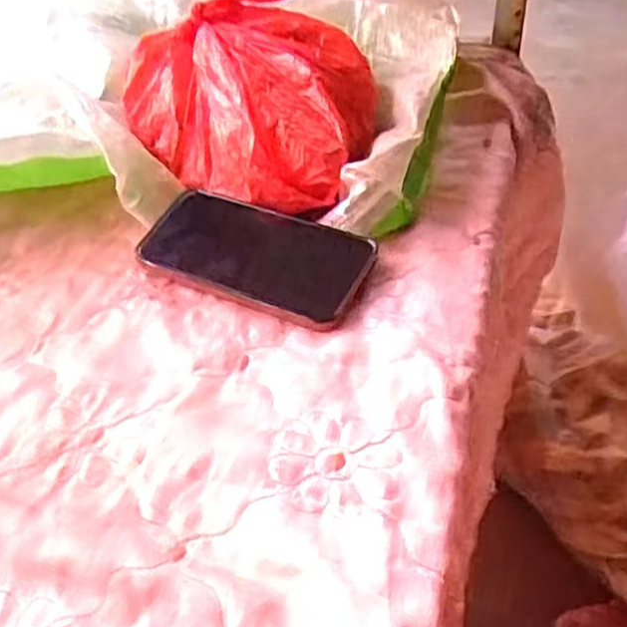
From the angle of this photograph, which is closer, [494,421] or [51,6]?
[494,421]

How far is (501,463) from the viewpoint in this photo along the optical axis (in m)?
0.71

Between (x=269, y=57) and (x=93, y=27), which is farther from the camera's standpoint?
(x=93, y=27)

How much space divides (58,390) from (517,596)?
0.48 metres

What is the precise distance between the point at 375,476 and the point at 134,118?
363 millimetres

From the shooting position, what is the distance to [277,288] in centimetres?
47.9

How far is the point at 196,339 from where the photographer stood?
47.0cm

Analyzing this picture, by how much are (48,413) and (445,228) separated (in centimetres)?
29.6

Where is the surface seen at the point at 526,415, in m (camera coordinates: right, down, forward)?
(0.202, 0.096, 0.686)

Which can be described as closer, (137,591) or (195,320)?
(137,591)

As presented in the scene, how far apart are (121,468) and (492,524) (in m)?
0.45

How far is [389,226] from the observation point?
50.9cm

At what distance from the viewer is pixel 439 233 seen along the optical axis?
523 millimetres

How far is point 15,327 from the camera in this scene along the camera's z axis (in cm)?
49.3

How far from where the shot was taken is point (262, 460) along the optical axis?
0.39 m

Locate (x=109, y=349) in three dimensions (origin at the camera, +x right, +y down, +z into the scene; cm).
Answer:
(-13.1, 2.3, 46.7)

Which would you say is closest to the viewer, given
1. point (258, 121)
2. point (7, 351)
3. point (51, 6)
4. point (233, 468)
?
point (233, 468)

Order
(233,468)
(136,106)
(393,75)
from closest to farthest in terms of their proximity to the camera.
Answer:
(233,468) < (136,106) < (393,75)

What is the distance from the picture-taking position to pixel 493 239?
52.3 cm

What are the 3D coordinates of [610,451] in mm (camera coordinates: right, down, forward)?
(272, 126, 661)

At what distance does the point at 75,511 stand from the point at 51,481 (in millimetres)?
30

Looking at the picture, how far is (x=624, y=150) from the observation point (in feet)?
4.14

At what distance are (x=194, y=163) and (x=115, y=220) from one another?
0.08 metres
